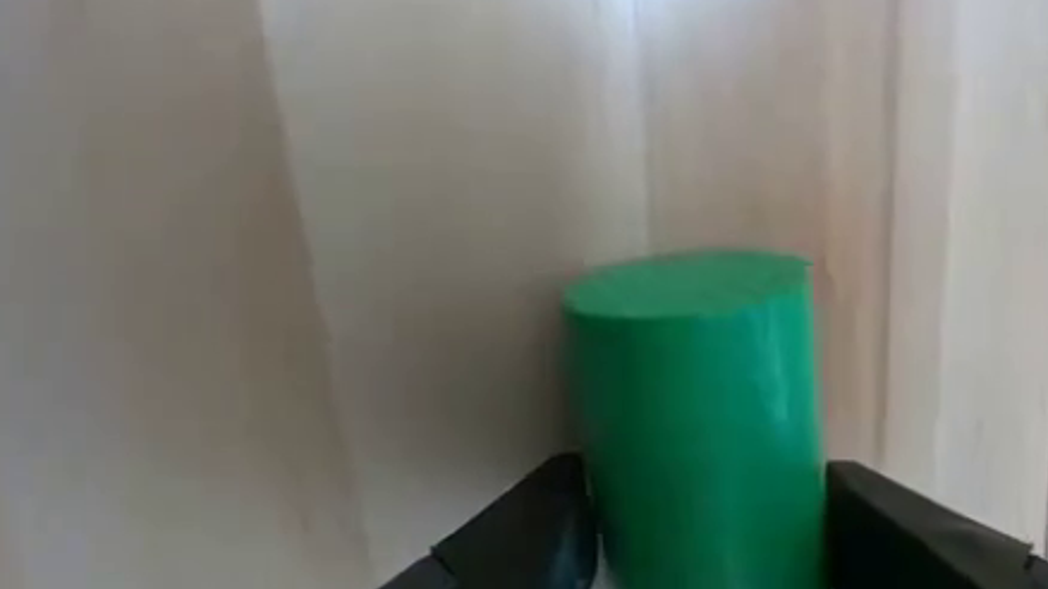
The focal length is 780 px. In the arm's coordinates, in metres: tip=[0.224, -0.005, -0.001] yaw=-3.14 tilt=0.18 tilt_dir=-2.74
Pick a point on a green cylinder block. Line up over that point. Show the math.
Green cylinder block: pixel (699, 496)
Where the gripper would land: (715, 490)
Gap right in the picture ≈ -0.007 m
Gap up in the picture ≈ 0.009 m
Picture right, in the arm's axes = (cos(yaw), sin(yaw)) = (cos(-3.14), sin(-3.14)) = (-1.000, -0.002)
Picture up, in the arm's axes = (-sin(yaw), cos(yaw)) = (0.002, -1.000)
Move = gap right * picture right + gap up * picture up = -0.007 * (-1.000, -0.002) + 0.009 * (0.002, -1.000) = (0.007, -0.009) m
Goal = tip + move = (0.224, -0.005) + (0.007, -0.009) = (0.231, -0.014) m
Distance to move = sqrt(0.007^2 + (-0.009)^2) = 0.011 m
Lined up already (within 0.02 m)? 0.011 < 0.02, so yes
